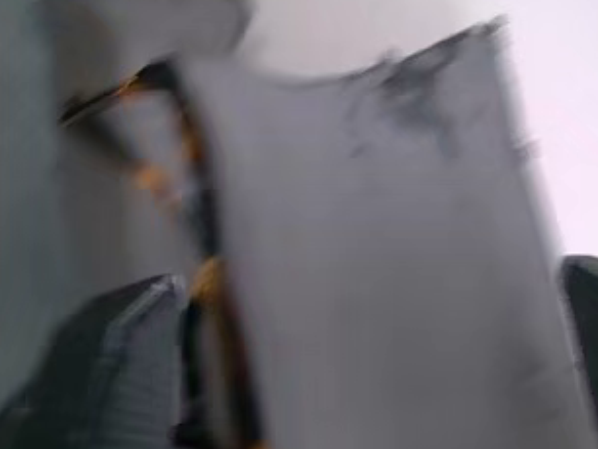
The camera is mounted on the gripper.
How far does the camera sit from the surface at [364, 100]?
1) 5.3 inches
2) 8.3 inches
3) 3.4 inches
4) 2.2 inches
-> 2
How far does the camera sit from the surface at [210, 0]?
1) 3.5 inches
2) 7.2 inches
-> 2
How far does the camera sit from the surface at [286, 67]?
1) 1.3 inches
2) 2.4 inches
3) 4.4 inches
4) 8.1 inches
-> 4
